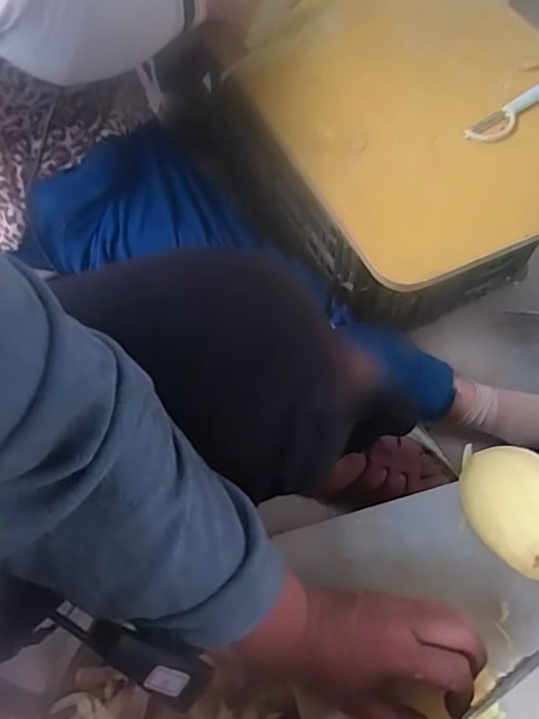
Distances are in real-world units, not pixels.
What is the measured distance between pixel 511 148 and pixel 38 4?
503 millimetres

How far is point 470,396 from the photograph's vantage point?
0.67 meters

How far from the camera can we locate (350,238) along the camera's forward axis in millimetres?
573

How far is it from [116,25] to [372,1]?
484 mm

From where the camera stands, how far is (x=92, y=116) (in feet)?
2.06

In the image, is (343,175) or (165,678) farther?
(343,175)

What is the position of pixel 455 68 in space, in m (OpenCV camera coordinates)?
(0.259, -0.404, 0.776)

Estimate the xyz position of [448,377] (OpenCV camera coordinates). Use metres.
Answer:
(0.220, 0.023, 0.674)

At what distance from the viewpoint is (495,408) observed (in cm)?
67.4

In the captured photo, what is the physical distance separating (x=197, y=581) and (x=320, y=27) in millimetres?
744

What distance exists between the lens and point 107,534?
24.8cm

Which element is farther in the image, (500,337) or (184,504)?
(500,337)

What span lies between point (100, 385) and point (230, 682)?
482mm

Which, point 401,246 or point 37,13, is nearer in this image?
point 37,13

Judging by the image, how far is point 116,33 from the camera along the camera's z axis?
465mm

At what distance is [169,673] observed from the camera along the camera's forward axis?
0.31 m

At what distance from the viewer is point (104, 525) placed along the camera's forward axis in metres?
0.25

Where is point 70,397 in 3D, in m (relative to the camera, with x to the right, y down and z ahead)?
(-0.073, 0.014, 0.207)

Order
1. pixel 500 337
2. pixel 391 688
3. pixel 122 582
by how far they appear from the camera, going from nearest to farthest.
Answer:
pixel 122 582 → pixel 391 688 → pixel 500 337

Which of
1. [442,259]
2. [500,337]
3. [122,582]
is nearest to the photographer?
[122,582]

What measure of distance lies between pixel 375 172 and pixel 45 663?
676 mm

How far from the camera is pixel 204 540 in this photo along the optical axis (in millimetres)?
277

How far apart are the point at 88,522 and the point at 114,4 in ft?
1.34
